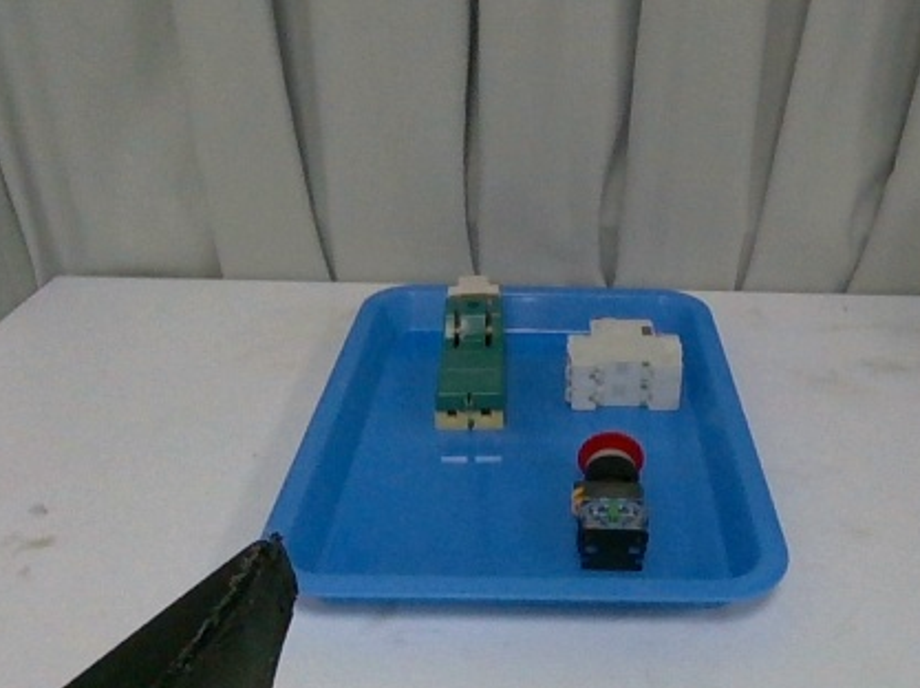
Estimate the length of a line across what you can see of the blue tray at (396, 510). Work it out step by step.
True size ≈ 25.9 cm
Edges: (302, 443), (754, 448)
Apparent size = √((754 - 302)² + (448 - 443)²) = 452 px
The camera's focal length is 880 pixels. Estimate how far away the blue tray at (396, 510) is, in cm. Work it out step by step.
Depth = focal length × true size / apparent size = 880 × 25.9 / 452 = 50.4 cm
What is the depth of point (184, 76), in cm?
64.1
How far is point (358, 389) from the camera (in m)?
0.573
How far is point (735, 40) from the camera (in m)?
0.621
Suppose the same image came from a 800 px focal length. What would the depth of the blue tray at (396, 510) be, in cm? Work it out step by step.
Depth = focal length × true size / apparent size = 800 × 25.9 / 452 = 45.8 cm
